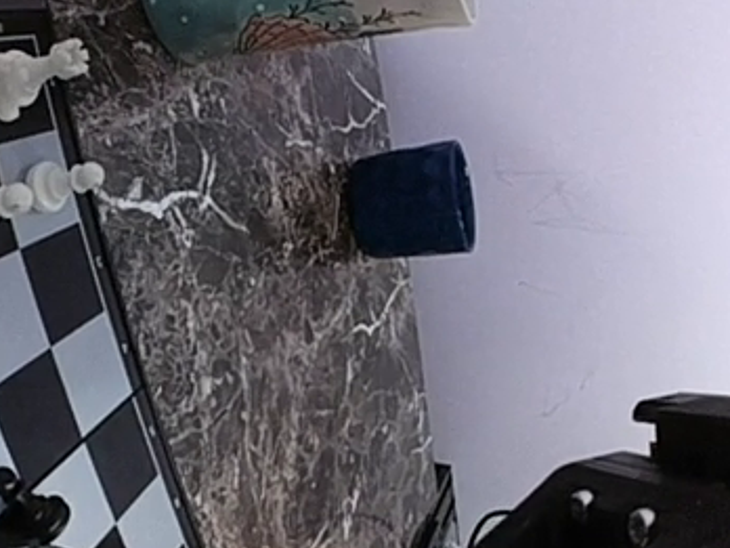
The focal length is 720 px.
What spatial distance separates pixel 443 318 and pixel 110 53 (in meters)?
0.579

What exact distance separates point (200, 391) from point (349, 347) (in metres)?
0.217

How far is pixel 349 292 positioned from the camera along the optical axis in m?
0.539

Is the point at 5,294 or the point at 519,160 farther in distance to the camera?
the point at 519,160

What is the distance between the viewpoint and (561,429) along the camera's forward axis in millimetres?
783

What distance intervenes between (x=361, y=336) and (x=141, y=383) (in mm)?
318

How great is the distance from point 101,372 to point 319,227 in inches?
10.95

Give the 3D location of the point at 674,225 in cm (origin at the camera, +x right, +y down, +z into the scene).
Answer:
(32.9, -5.6, 72.0)

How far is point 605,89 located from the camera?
0.724 metres

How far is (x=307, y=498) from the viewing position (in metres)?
0.418

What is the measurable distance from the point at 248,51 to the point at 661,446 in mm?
255

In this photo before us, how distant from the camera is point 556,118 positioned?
0.743 meters

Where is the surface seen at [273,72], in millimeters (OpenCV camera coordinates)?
(-56, -128, 443)

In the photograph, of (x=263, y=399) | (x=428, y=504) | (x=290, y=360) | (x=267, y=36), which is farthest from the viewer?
(x=428, y=504)

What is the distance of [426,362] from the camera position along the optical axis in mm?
815

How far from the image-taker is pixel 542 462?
0.795 m

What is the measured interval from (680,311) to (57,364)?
2.234ft

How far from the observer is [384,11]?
28.7 centimetres

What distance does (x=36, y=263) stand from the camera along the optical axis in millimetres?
202

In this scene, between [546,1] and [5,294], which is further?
[546,1]

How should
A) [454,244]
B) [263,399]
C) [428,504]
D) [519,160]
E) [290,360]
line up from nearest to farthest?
1. [263,399]
2. [290,360]
3. [454,244]
4. [428,504]
5. [519,160]

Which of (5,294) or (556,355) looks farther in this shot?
(556,355)

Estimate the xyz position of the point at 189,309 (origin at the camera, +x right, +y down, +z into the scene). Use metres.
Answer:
(-0.078, 0.015, 0.317)
